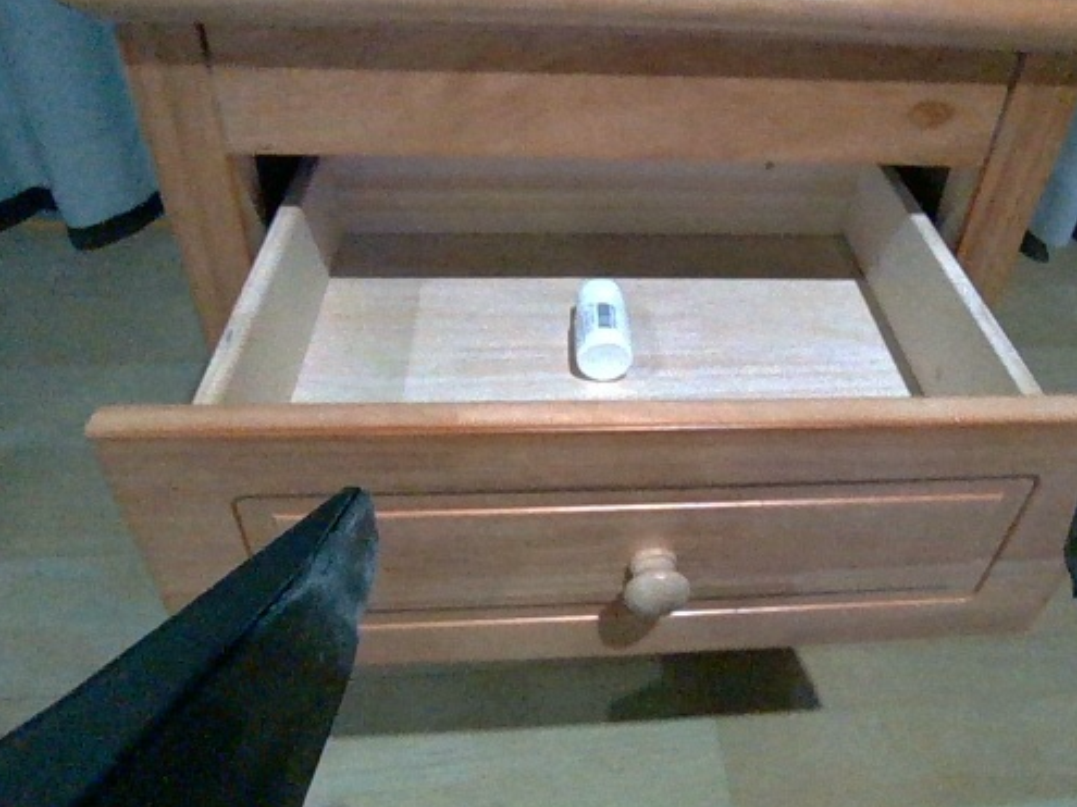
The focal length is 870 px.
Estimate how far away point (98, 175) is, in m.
0.985
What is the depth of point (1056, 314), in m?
1.049
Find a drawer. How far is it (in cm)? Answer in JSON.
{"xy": [827, 429], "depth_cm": 29.6}
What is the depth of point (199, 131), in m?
0.395
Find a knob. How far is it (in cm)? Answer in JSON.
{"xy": [658, 590], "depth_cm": 31.3}
